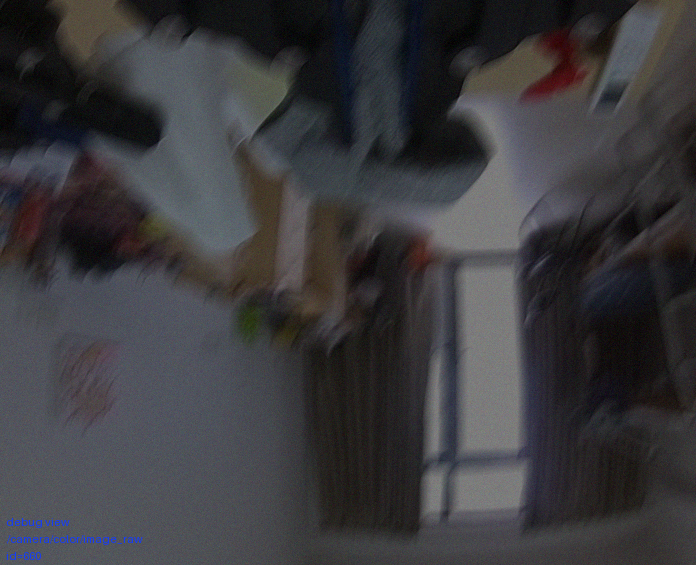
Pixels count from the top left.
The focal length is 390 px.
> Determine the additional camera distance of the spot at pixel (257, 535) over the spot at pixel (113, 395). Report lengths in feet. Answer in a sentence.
The spot at pixel (257, 535) is more remote from the camera than the spot at pixel (113, 395) by 3.3 feet.
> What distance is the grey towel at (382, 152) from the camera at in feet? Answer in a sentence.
Looking through the camera, the grey towel at (382, 152) is about 0.4 feet away.
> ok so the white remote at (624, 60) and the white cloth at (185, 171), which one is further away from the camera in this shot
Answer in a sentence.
Between the white cloth at (185, 171) and the white remote at (624, 60), the one that lies farther from the camera is the white remote.
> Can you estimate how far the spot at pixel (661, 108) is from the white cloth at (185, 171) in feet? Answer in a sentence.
A string stretched from the white cloth at (185, 171) to the spot at pixel (661, 108) would measure 6.5 feet.
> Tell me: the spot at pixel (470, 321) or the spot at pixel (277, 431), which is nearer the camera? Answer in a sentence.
Of the spot at pixel (277, 431) and the spot at pixel (470, 321), the one nearer the lens is the spot at pixel (277, 431).
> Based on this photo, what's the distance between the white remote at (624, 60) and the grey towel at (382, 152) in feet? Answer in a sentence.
Measured in 3D, the distance from the white remote at (624, 60) to the grey towel at (382, 152) is 1.4 feet.
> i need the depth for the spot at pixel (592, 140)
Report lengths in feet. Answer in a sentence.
The spot at pixel (592, 140) appears at a camera distance of 5.3 feet.
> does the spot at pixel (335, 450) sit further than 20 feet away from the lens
No
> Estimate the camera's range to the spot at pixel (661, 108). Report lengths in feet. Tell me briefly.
The depth of the spot at pixel (661, 108) is 4.0 feet.
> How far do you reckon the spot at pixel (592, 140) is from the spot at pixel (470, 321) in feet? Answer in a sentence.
The direct distance between the spot at pixel (592, 140) and the spot at pixel (470, 321) works out to 7.4 feet.
